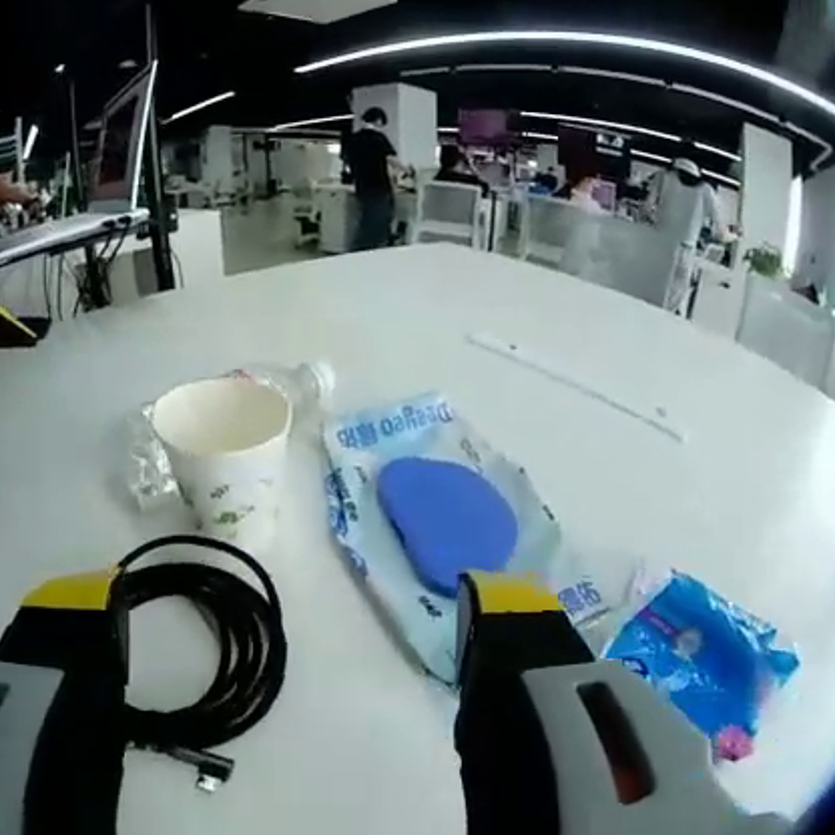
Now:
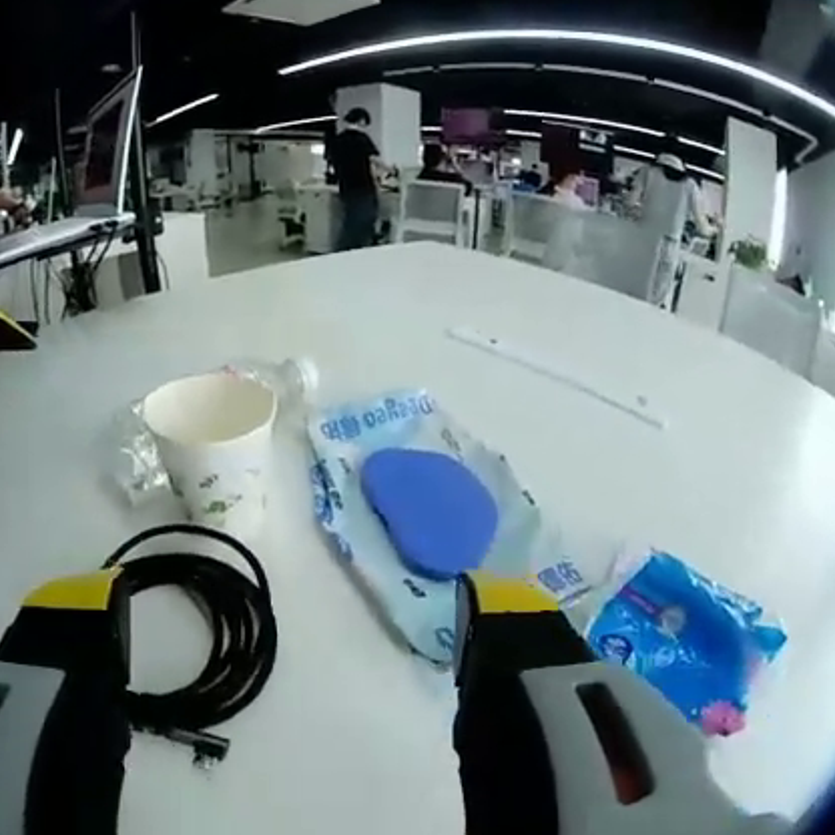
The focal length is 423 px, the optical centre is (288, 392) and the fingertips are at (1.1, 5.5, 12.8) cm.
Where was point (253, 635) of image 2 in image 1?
[262, 651]
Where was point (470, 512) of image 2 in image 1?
[489, 526]
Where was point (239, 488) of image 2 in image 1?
[251, 499]
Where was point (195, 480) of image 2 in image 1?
[206, 490]
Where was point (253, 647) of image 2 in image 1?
[262, 664]
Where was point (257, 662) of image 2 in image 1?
[265, 679]
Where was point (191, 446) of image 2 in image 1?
[203, 456]
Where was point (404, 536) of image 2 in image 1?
[421, 551]
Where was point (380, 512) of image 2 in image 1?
[397, 525]
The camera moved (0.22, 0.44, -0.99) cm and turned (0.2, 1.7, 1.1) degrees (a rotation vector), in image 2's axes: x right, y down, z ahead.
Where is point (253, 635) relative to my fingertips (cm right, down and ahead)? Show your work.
Match in image 1: (262, 651)
Lens distortion: too large to triangulate
Depth: about 17.0 cm
Right of the camera: about -1.6 cm
Down from the camera: about 11.1 cm
Offset = (right, down, depth) - fingertips = (-1.6, 11.1, 17.0) - (1.1, 5.5, 12.8) = (-2.7, 5.6, 4.2) cm
Between the fingers? no
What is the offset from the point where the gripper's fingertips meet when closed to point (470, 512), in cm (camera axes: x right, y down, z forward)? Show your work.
Match in image 1: (489, 526)
Lens distortion: too large to triangulate
Depth: about 22.9 cm
Right of the camera: about 10.9 cm
Down from the camera: about 7.2 cm
Offset = (right, down, depth) - fingertips = (10.9, 7.2, 22.9) - (1.1, 5.5, 12.8) = (9.8, 1.7, 10.1) cm
Between the fingers? no
